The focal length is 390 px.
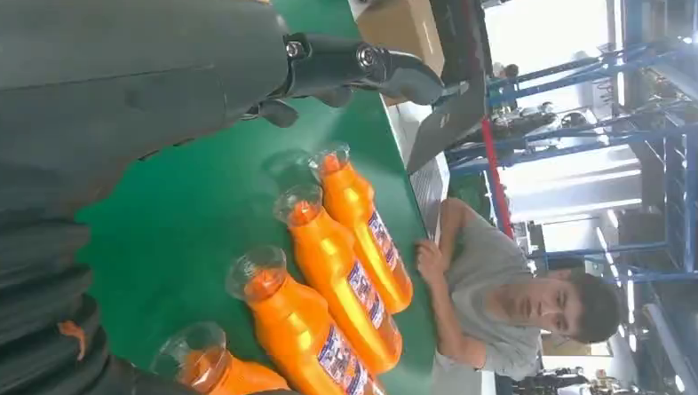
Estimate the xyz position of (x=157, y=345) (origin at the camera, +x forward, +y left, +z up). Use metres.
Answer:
(0.270, 0.136, -0.105)

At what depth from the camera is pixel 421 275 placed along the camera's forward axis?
0.903 meters

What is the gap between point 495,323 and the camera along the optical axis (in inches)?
38.71

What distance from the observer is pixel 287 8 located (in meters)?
0.551

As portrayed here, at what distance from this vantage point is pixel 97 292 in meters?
0.241

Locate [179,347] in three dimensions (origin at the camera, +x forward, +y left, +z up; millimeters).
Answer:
(269, 120, -106)

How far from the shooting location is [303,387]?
35.8cm

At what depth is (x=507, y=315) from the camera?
3.110 feet

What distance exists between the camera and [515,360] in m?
0.996

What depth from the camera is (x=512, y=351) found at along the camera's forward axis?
3.269 ft

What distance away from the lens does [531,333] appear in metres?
1.011
